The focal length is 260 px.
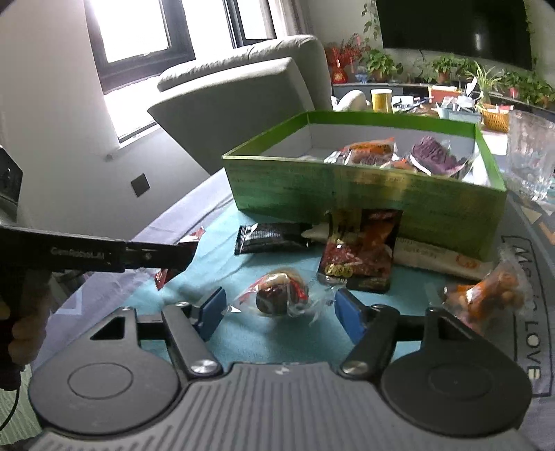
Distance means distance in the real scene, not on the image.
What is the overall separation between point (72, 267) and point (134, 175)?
1.146m

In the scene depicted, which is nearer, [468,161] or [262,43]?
[468,161]

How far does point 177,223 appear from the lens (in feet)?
1.033

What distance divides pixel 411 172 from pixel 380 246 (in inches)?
2.44

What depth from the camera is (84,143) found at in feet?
2.620

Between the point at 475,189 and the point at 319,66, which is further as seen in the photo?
the point at 319,66

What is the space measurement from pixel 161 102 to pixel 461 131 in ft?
2.707

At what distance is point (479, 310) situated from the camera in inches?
4.59

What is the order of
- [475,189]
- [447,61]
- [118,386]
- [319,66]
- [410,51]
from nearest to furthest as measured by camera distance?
[118,386], [475,189], [319,66], [447,61], [410,51]

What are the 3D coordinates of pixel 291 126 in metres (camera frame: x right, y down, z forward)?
(0.018, -0.160, 0.373)

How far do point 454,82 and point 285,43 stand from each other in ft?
6.849

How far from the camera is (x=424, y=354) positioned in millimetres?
54

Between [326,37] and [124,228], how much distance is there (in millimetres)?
2474

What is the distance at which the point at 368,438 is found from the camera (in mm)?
32

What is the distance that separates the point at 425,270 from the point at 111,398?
209mm

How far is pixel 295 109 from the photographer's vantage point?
0.618 meters

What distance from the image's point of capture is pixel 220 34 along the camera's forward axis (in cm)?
148.2

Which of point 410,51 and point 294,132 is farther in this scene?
point 410,51

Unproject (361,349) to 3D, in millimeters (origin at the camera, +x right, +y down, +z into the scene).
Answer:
(22, 32, 63)

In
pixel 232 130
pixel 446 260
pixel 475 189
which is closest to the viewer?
pixel 475 189

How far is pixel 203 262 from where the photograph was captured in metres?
0.242

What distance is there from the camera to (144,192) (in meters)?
1.127

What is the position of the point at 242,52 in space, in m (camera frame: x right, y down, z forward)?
(-0.108, -0.516, 0.613)
